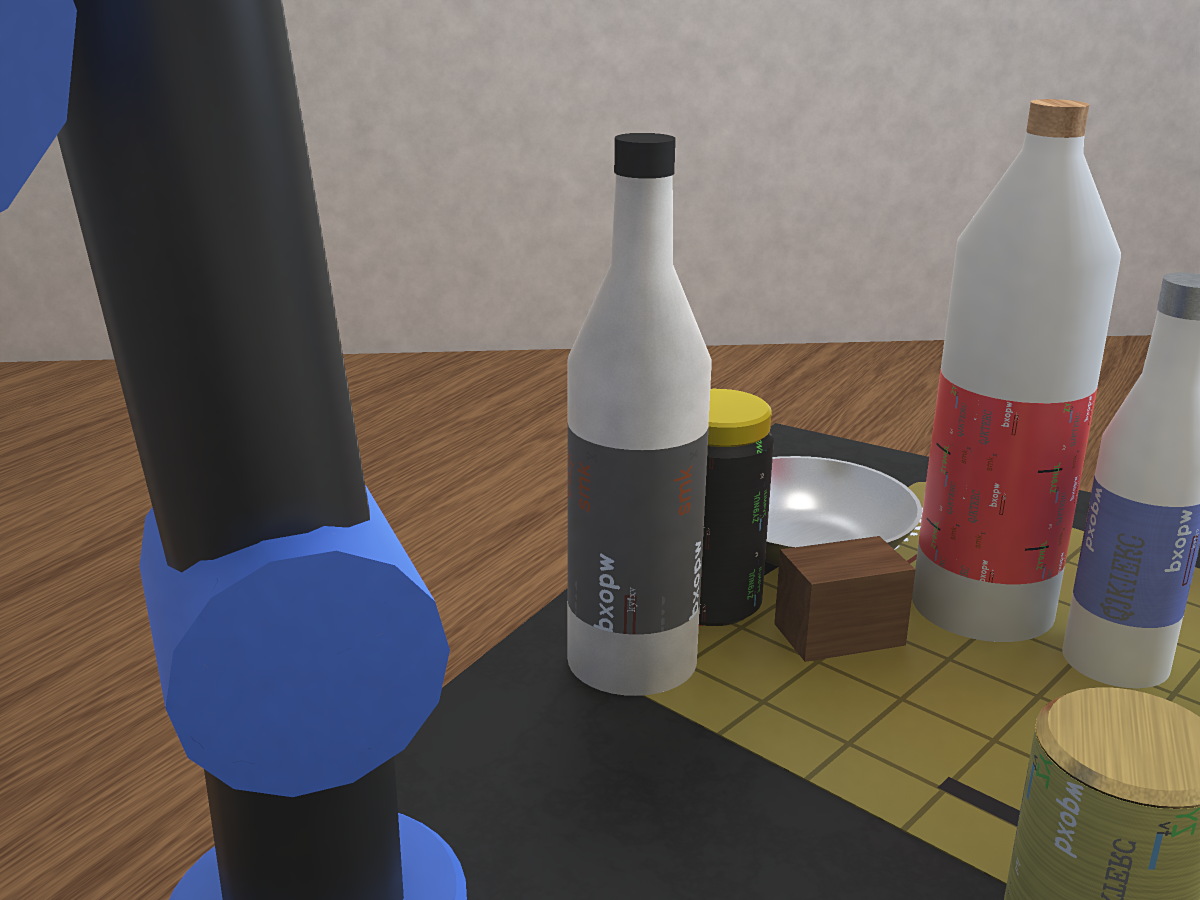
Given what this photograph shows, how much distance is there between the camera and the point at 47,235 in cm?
333.3

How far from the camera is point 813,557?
73.8cm

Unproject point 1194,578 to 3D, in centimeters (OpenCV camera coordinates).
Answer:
(39.6, 8.5, 82.6)

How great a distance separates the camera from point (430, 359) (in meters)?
3.515

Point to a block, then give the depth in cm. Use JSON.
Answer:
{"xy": [843, 598], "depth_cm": 71.9}

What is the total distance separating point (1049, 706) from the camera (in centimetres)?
50.4

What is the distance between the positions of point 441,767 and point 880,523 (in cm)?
37.5

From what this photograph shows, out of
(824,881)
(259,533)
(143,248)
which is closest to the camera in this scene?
(143,248)

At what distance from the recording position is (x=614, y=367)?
0.624m

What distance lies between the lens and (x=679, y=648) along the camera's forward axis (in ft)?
2.278

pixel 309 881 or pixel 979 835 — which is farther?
pixel 979 835

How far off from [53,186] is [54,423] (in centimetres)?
68.1

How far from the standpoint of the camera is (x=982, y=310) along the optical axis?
0.686 m

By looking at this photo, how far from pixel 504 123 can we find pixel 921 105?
45.42 inches

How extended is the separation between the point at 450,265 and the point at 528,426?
663 mm

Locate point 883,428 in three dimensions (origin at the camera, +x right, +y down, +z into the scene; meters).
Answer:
(0.703, -0.053, 3.080)

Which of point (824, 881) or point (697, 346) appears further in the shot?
point (697, 346)

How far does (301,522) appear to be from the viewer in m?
0.404
